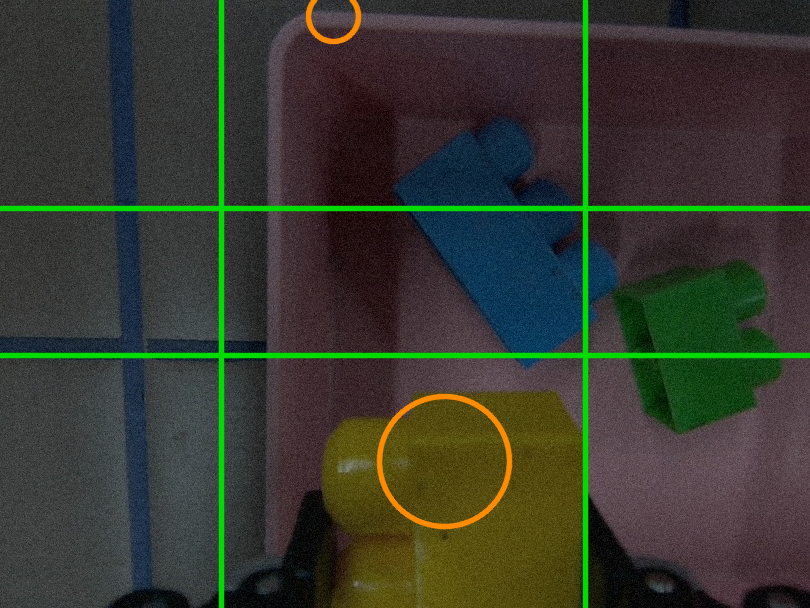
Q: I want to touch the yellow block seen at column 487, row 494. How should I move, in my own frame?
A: Right by 0.005m, then up by 0.022m, then back by 0.035m
